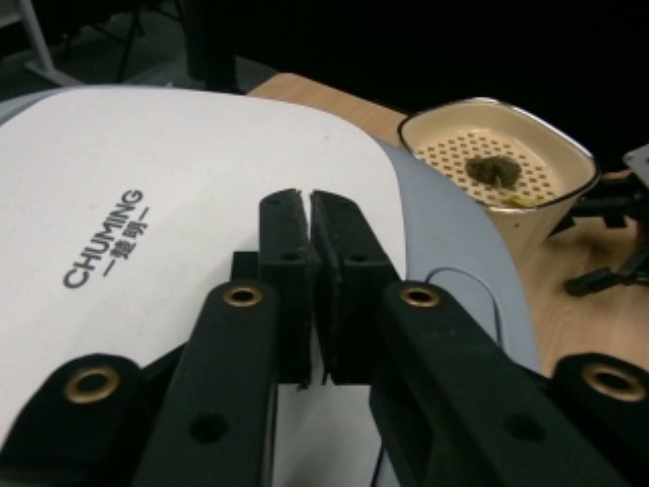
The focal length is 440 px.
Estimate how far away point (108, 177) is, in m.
0.138
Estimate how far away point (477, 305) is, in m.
0.114
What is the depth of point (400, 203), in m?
0.136
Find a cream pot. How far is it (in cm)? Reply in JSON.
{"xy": [544, 207], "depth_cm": 32.0}
